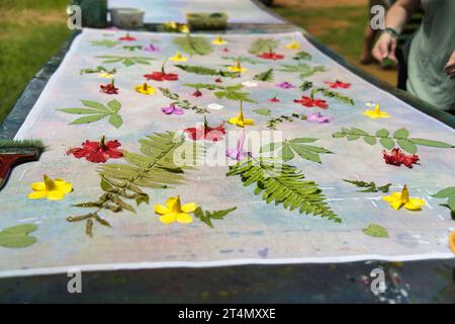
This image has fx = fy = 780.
Input: Give an estimate of the overall length of the small container located at (126,17).
Output: 0.11 m
Input: Give an estimate of the overall length of the yellow flower located at (175,211).
Output: 0.06 m
Input: Give an estimate of the overall length of the red flower located at (97,151).
Output: 0.10 m
Input: Where along the depth axis is the yellow flower located at (175,211), counting from the camera?
Output: 1.24 m
Input: Determine the distance from the red flower located at (97,151) to the leaf arrangement on cloth located at (138,176).
Output: 0.13 m
